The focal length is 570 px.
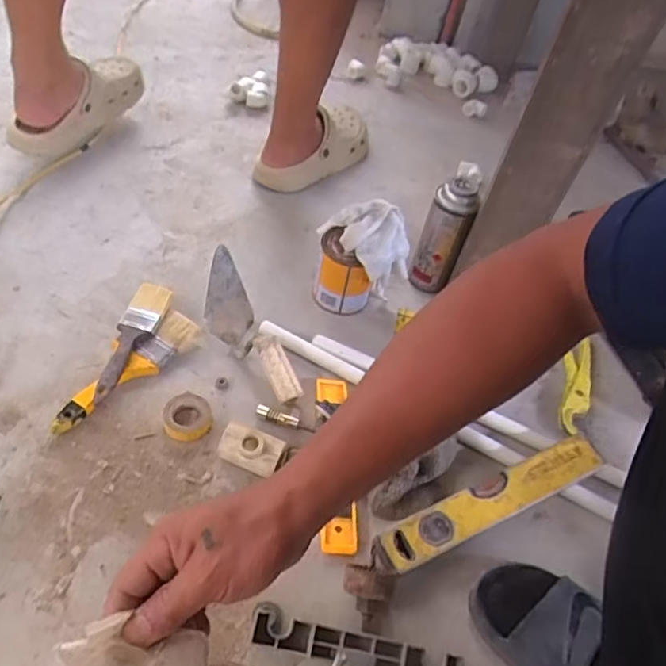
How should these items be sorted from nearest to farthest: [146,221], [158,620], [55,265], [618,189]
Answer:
[158,620]
[55,265]
[146,221]
[618,189]

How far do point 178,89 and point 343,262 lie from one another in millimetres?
798

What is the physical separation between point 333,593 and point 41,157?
862mm

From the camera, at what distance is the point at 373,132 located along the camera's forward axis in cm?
124.9

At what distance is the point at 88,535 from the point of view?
590mm

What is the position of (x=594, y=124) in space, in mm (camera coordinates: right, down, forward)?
(290, -231, 645)

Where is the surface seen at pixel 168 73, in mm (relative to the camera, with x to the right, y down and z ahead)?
(-387, -611, 1349)

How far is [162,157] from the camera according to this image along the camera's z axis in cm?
108.7

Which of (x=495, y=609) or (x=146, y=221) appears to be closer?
(x=495, y=609)

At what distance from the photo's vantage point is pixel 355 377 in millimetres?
778

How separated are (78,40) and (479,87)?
3.380 feet

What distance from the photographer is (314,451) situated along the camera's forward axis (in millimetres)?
361

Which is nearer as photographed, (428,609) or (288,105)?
(428,609)

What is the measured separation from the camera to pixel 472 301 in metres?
0.359

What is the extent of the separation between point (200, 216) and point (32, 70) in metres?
0.331

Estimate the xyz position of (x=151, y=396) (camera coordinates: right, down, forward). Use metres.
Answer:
(-0.227, 0.078, 0.710)

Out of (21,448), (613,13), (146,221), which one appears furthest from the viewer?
(146,221)

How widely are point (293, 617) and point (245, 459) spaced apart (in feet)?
0.548

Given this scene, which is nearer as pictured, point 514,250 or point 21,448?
point 514,250

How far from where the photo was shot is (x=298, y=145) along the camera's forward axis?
3.499ft

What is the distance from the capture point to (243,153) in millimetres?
1145

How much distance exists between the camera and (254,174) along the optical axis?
105.7 cm

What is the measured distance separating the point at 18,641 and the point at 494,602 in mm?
457
